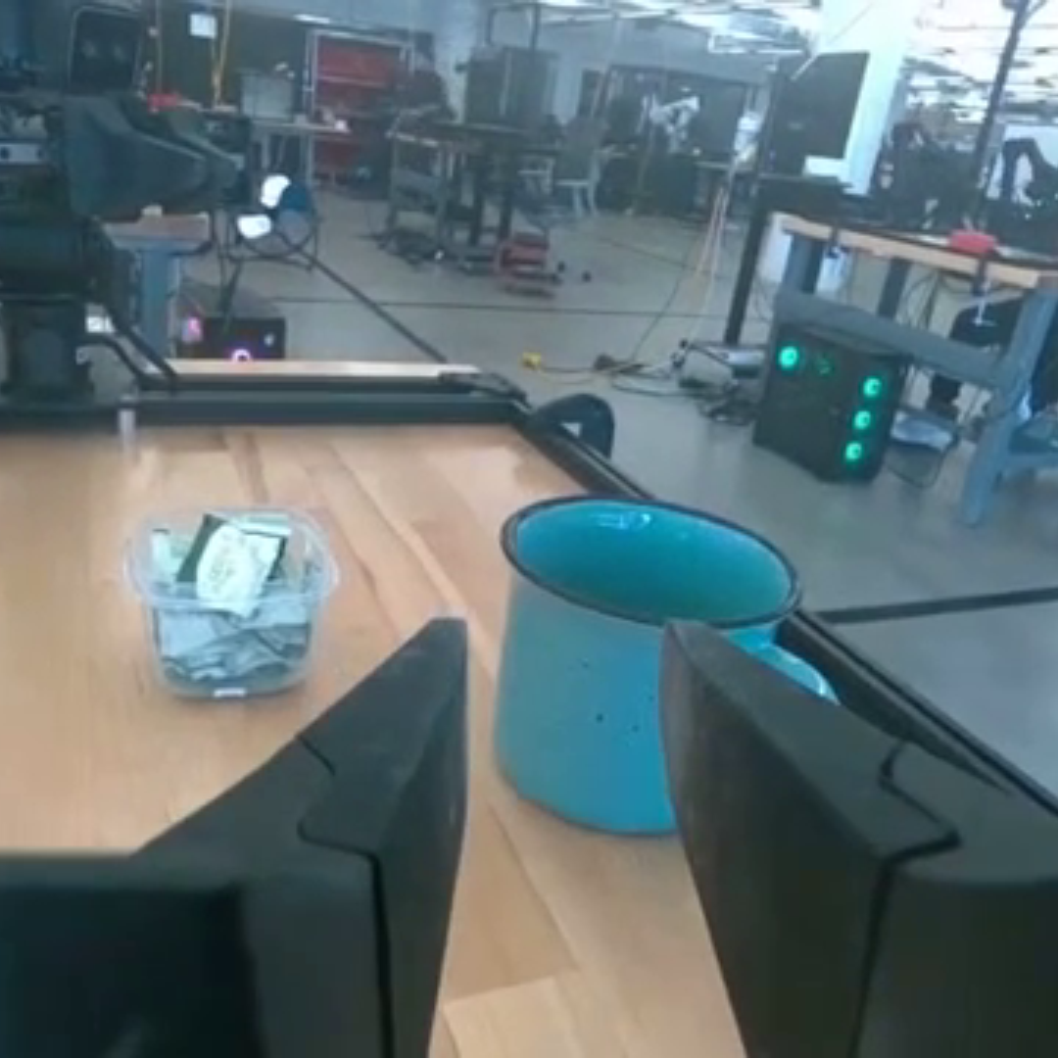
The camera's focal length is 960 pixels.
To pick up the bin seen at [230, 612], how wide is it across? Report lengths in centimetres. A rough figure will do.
7 cm
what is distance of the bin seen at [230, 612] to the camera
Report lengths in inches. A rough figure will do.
15 in
